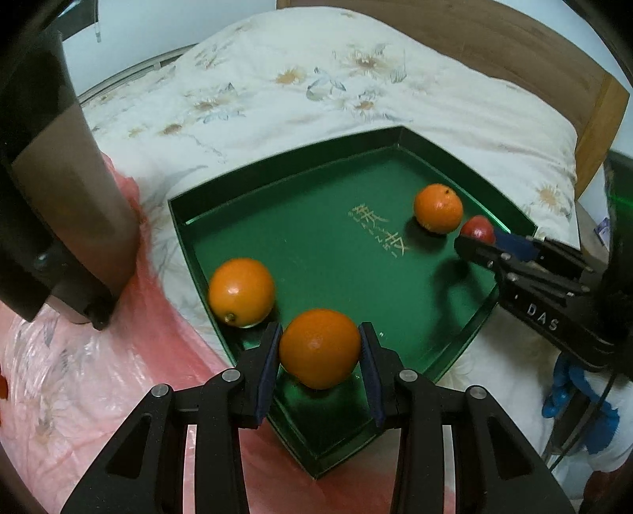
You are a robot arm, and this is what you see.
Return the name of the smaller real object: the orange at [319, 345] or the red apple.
the red apple
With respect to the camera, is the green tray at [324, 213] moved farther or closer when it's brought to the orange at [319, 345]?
closer
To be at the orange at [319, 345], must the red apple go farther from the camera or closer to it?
closer
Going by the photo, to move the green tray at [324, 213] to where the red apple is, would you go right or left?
right
